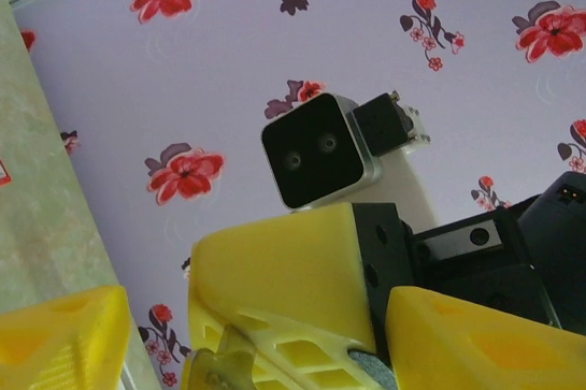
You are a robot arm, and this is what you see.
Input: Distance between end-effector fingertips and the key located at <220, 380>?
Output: 2.3 cm.
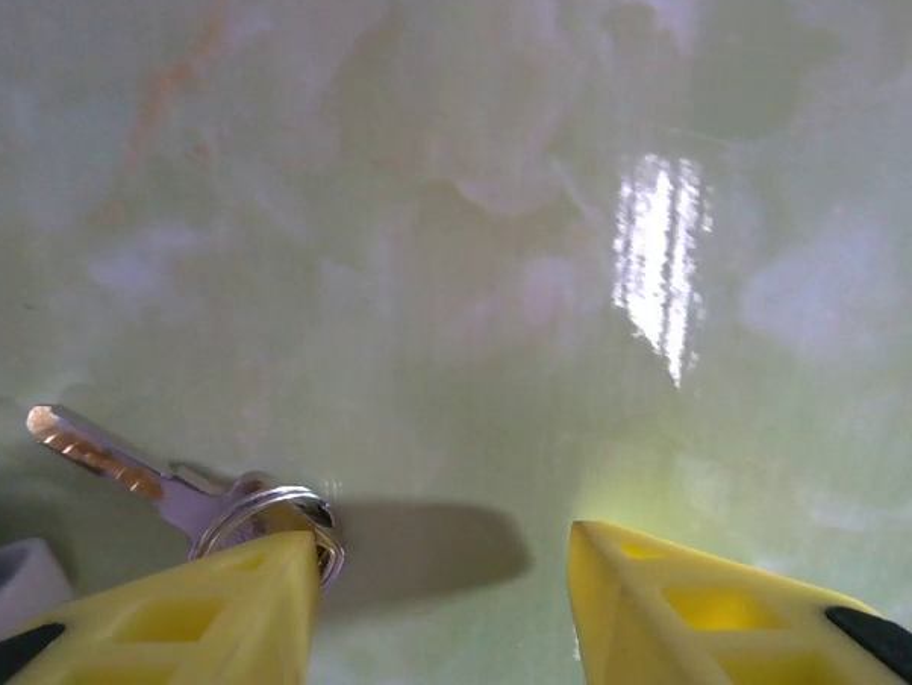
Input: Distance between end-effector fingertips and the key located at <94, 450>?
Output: 5.8 cm.
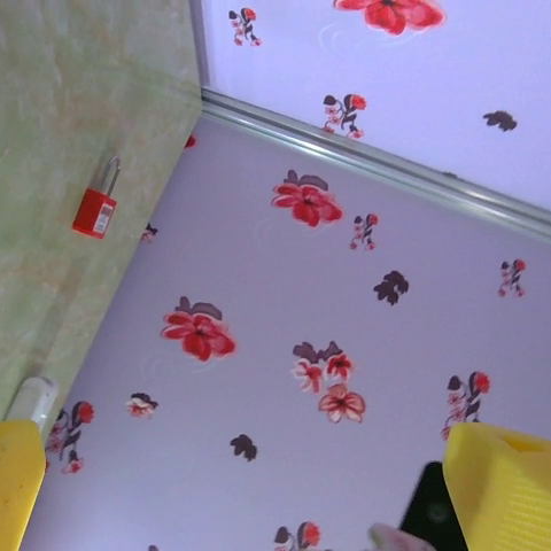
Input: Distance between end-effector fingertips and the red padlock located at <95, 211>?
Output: 40.5 cm.
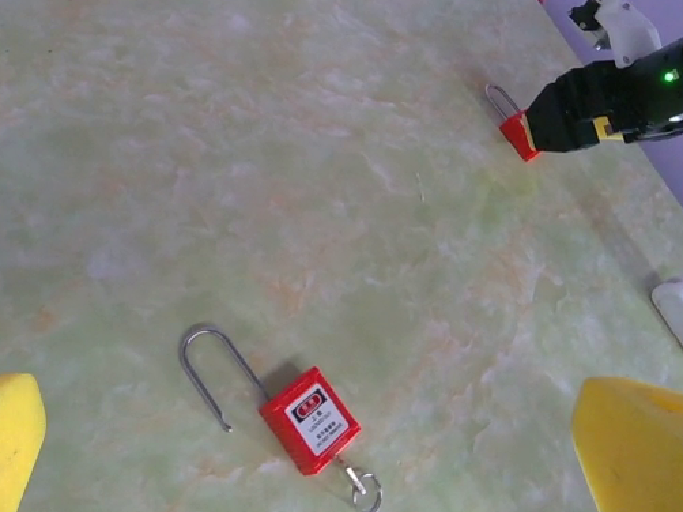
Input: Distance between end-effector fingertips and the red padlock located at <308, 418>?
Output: 22.4 cm.
